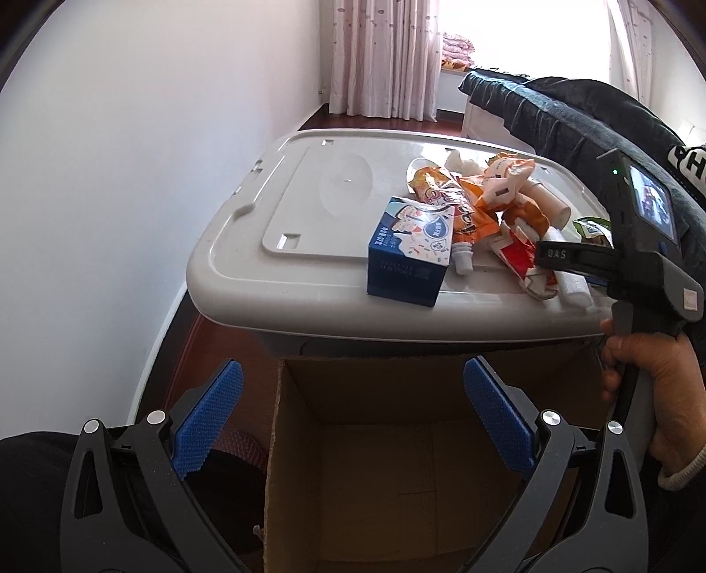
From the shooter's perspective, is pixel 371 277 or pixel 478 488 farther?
pixel 478 488

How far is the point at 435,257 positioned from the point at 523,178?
159mm

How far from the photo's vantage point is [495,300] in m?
0.203

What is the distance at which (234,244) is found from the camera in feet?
0.846

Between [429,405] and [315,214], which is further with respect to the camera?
[429,405]

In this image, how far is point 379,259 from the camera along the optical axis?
17.4cm

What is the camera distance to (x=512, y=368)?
25.8 cm

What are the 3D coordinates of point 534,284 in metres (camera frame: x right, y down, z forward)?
(0.146, -0.001, 0.187)

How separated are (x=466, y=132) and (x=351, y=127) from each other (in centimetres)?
74.4

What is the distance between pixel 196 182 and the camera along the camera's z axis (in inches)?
22.02

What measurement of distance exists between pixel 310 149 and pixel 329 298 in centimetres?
32.9

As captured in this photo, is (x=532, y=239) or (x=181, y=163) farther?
(x=181, y=163)

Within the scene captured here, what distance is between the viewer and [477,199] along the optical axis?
0.279 meters

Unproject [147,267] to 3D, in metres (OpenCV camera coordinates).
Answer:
(-0.420, -0.039, 0.430)

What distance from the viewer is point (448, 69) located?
1.457m

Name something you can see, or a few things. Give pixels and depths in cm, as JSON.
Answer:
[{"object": "red-and-white wrapper", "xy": [520, 260], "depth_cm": 21.4}, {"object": "blue carton", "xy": [410, 251], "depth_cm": 16.7}, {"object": "open cardboard box", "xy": [397, 463], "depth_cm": 39.8}]

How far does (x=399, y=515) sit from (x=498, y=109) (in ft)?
4.113

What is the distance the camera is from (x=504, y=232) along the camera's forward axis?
0.234 metres
